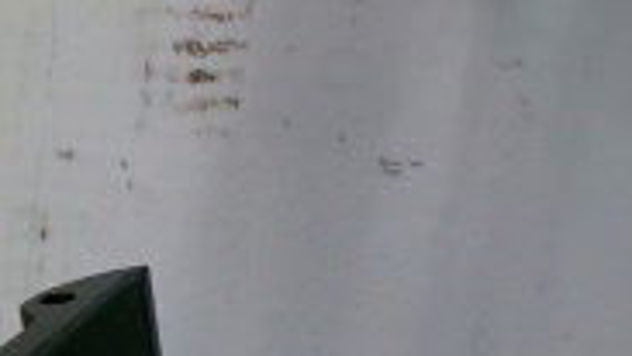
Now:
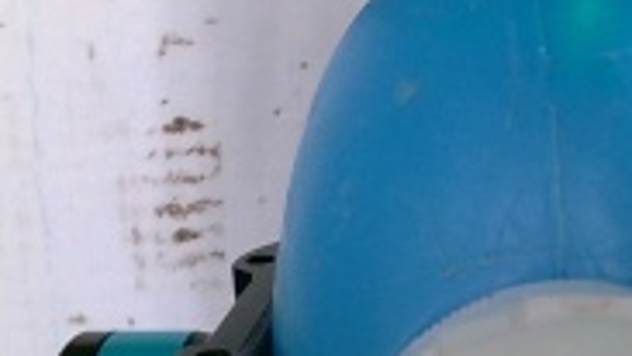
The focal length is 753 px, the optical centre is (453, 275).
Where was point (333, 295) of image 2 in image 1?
moved
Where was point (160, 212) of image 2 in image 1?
[178, 48]
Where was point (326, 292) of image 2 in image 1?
moved
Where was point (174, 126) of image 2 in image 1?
out of view
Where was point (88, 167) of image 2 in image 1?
out of view
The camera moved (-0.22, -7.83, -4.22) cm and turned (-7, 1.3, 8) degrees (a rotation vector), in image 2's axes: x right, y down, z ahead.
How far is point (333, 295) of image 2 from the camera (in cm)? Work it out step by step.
In image 1: it moved, so can't triangulate
Depth by eye ≈ 8.0 cm
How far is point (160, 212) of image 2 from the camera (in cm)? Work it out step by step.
In image 1: (178, 48)
Lens distortion: small
Corrected for the turn = (178, 48) rotated by (7, -1.3, -8) degrees = (109, -14)
Parallax in y = -14 - 212 = -226 px
Pixels from centre = -14 - 275 = -289 px
Depth = (focal length × move down - pixels from centre × move ahead) / parallax = (753 × (-7.83) - (-289) × (-4.22)) / (-226) = (-5895.99 - 1219.58) / (-226) = -7115.57 / (-226) = 31.5 cm
